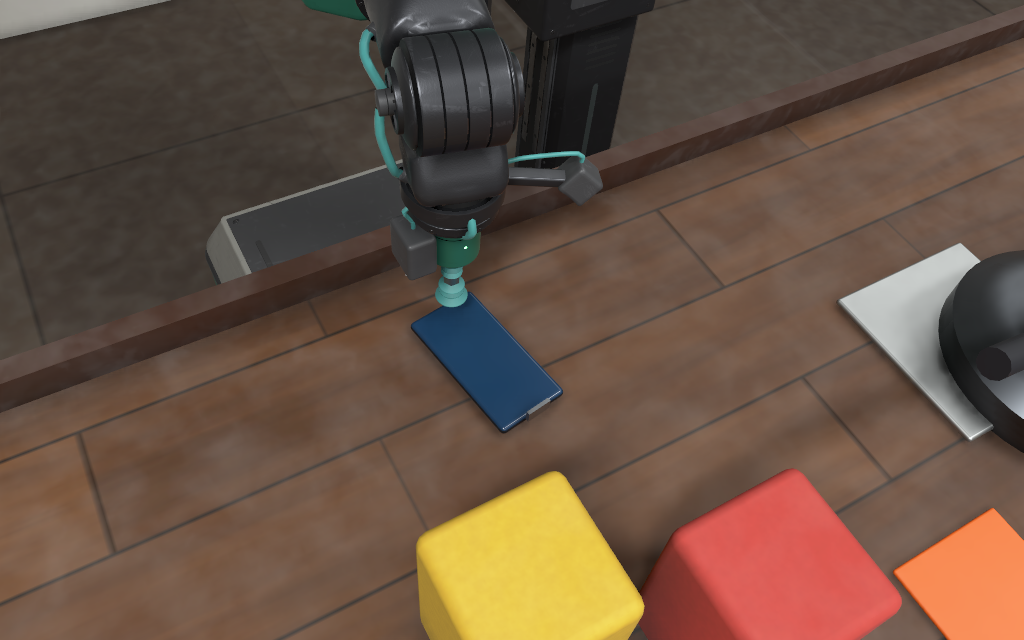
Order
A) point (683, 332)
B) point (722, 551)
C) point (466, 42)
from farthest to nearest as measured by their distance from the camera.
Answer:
1. point (683, 332)
2. point (466, 42)
3. point (722, 551)

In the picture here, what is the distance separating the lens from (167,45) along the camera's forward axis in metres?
2.108

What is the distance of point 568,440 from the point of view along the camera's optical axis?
24.29 inches

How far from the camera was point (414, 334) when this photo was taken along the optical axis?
0.664 metres

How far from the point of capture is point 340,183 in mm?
1518

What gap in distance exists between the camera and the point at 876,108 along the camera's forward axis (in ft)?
2.858

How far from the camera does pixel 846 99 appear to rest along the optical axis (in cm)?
86.9

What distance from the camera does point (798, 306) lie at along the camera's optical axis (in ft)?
2.320

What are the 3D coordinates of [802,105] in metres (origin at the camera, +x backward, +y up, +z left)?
(-0.834, 0.212, -0.287)

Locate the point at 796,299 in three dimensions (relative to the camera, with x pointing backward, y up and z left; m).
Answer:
(-0.711, 0.017, -0.239)

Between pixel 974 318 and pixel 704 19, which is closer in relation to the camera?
pixel 974 318

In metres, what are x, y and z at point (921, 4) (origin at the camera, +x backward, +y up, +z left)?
(-2.451, 0.915, -1.187)

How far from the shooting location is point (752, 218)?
0.765m

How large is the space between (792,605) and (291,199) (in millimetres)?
1239

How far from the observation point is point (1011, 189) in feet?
2.663

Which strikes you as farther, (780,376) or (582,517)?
(780,376)

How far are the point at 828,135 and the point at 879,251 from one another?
0.152 m

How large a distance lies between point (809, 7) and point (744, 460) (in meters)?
2.151

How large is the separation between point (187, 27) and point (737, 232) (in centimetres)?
186.4

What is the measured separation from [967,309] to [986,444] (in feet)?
0.350

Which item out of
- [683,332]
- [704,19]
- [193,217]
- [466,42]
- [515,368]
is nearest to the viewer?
[466,42]

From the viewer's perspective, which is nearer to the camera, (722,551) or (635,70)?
(722,551)

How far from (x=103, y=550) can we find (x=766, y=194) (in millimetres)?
614
